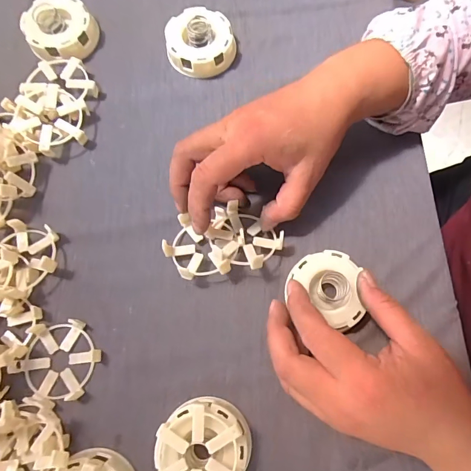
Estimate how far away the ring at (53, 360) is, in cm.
29.1
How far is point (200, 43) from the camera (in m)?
0.35
